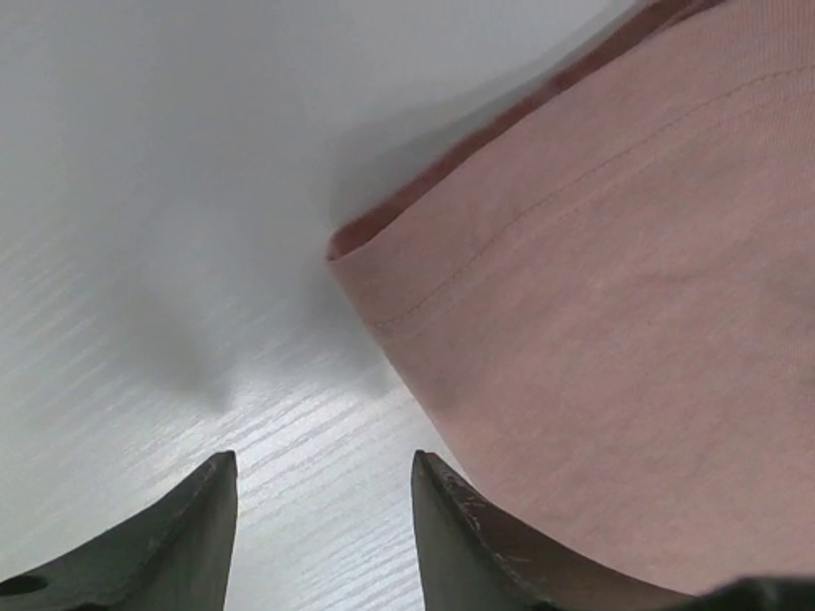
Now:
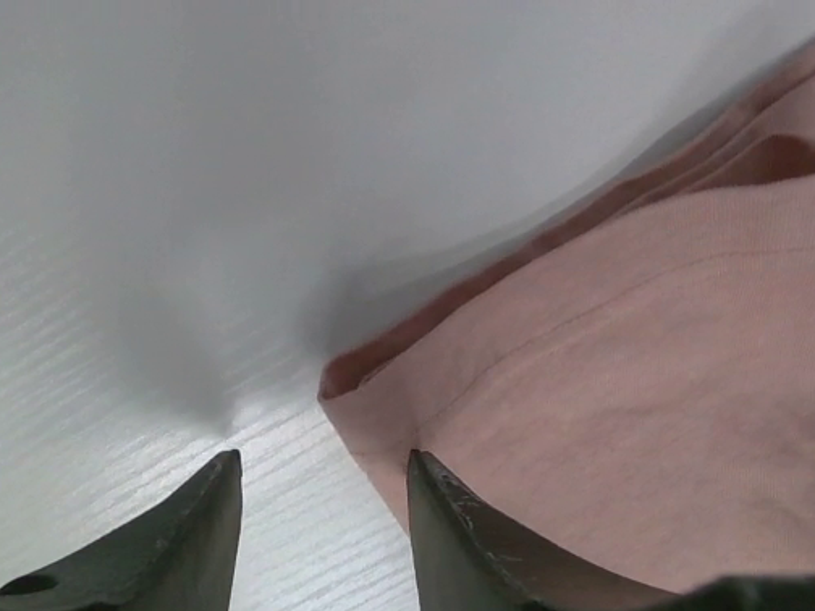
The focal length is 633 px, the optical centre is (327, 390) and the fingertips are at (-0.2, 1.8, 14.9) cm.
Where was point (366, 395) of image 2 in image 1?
[375, 250]
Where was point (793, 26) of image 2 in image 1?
out of view
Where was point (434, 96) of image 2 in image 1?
out of view
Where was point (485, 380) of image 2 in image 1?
[505, 239]
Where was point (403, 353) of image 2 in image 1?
[412, 205]
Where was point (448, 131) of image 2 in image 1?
out of view
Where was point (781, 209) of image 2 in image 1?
out of view
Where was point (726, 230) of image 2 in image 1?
[767, 44]
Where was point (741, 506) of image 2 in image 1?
[797, 386]
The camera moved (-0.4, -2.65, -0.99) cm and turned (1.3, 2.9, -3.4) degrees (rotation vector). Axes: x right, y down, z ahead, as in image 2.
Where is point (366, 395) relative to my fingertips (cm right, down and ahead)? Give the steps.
In image 1: (375, 250)
Lens distortion: small
With the camera's turn undone = (375, 250) rotated by (-1.3, -2.9, 3.4) degrees = (350, 267)
Disparity in y = 267 - 395 = -128 px
Pixels from centre = 267 - 390 = -123 px
Depth = (focal length * move down - pixels from centre * move ahead) / disparity = (633 * (-2.65) - (-123) * (-0.99)) / (-128) = (-1677.45 - 121.77) / (-128) = -1799.22 / (-128) = 14.1 cm
Right of the camera = (x - centre x) * depth / focal length = (366 - 327) * 14.1 / 633 = 0.9 cm
Down from the camera = (y - centre y) * depth / focal length = (395 - 390) * 14.1 / 633 = 0.1 cm
From the fingertips = (right, down, depth) - fingertips = (0.9, 0.1, 14.1) - (-0.2, 1.8, 14.9) = (1.1, -1.7, -0.8) cm
Between the fingers? maybe
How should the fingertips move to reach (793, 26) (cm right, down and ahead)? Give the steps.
In image 1: out of view, so can't triangulate
Estimated depth ~ 14.3 cm
Right of the camera = (x - centre x) * depth / focal length = (793 - 327) * 14.3 / 633 = 10.5 cm
Down from the camera = (y - centre y) * depth / focal length = (26 - 390) * 14.3 / 633 = -8.2 cm
From the fingertips = (right, down, depth) - fingertips = (10.5, -8.2, 14.3) - (-0.2, 1.8, 14.9) = (10.7, -10.0, -0.6) cm
Between the fingers? no
